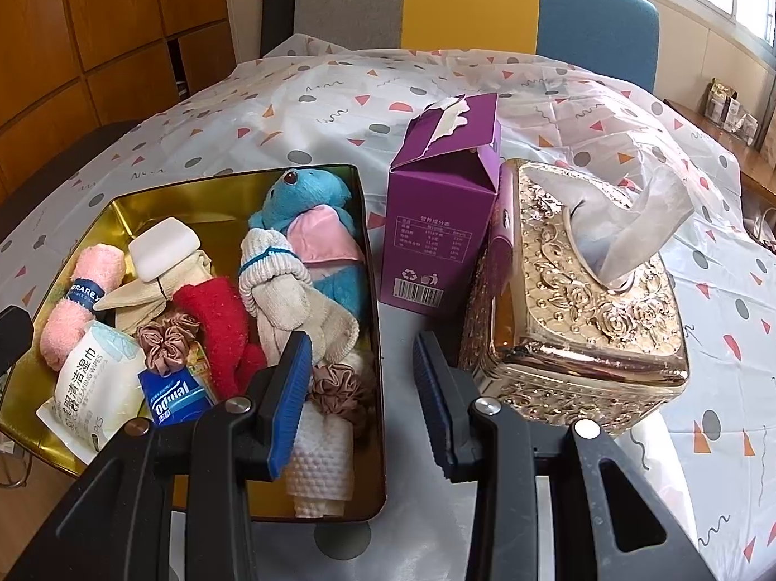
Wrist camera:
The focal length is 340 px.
To fix the centring error on the rolled pink towel near <82, 300>, should the camera be rotated left or right?

Left.

For the longest reach from an image edge to the ornate gold tissue box near <582, 305>, should the arm enter from the right or left edge?

Left.

Swinging the camera left or right: which one points it more at the ornate gold tissue box near <582, 305>?

Right.

